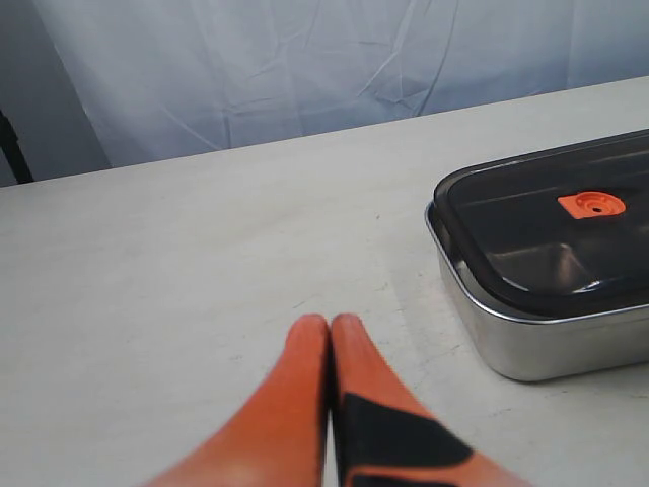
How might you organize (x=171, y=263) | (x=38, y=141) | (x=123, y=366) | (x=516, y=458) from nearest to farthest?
(x=516, y=458), (x=123, y=366), (x=171, y=263), (x=38, y=141)

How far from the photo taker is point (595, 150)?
14.51 inches

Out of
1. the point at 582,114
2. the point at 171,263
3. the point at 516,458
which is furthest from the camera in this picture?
the point at 582,114

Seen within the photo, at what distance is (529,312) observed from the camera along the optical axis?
0.876 feet

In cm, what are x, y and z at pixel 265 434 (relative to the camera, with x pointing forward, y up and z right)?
(7.0, -3.0, -0.8)

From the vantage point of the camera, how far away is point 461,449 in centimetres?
6.6

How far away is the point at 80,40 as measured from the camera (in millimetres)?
672

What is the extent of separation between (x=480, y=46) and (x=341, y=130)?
0.745 ft

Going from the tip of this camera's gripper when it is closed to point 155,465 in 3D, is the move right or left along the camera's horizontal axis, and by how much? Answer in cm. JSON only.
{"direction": "left", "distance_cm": 10.0}

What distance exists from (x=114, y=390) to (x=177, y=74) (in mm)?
481

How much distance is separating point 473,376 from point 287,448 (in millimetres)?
277

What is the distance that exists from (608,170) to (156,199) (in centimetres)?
45.8

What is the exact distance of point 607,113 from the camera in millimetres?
603

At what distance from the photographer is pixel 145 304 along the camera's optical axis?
1.390ft

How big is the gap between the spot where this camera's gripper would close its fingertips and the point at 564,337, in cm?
20.1

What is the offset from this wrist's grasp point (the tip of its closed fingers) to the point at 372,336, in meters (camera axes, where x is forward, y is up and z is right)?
(0.237, -0.050, 0.034)

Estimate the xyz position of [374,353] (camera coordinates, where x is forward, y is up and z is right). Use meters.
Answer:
(0.096, -0.026, 0.010)

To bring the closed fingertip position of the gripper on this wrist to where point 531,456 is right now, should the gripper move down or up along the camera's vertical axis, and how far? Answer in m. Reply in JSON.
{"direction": "down", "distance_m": 0.093}

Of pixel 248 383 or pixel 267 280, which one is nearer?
pixel 248 383

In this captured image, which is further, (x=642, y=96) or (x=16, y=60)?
(x=16, y=60)

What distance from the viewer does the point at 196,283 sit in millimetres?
438

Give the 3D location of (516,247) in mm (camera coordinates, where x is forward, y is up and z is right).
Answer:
(299, -15, 115)

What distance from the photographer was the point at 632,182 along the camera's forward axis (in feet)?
1.094

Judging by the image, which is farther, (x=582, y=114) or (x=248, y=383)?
(x=582, y=114)

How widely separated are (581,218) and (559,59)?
500 mm

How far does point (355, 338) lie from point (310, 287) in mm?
311

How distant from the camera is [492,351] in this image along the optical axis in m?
0.300
